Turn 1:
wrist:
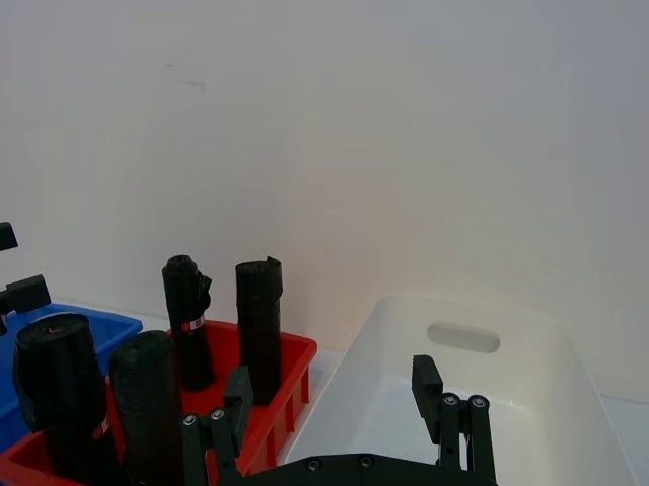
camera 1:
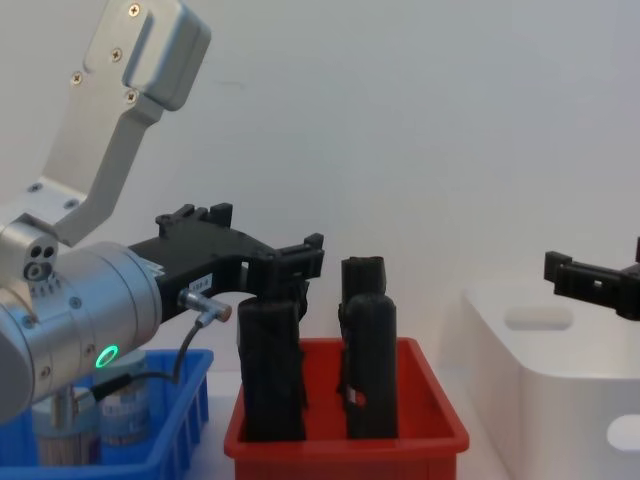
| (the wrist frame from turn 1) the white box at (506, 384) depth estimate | 44.1 cm |
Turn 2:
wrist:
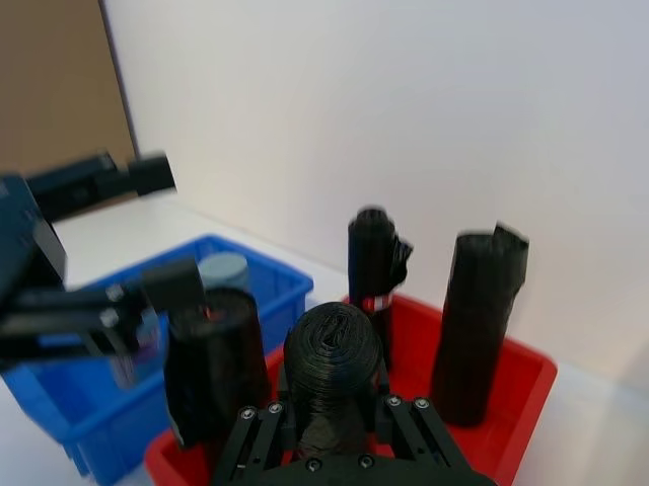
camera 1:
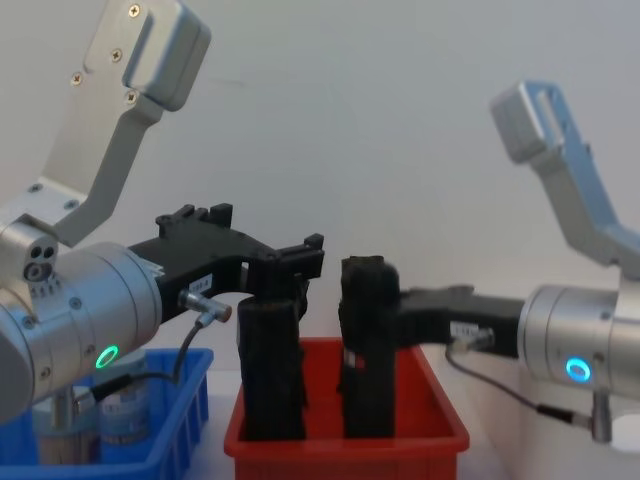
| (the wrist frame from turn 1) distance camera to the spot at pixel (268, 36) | 45.7 cm |
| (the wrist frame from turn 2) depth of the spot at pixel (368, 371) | 13.7 cm |
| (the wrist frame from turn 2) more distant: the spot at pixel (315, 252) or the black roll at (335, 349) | the spot at pixel (315, 252) |
